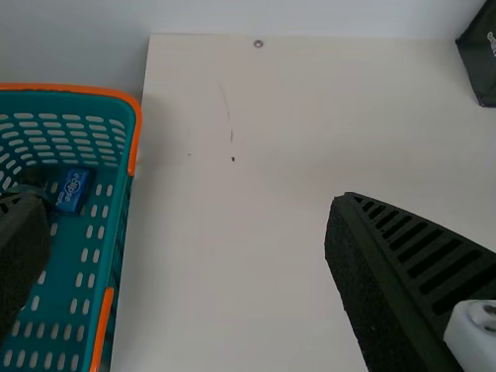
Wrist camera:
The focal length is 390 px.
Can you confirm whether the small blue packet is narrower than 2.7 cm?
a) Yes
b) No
b
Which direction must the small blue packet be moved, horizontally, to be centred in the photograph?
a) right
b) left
a
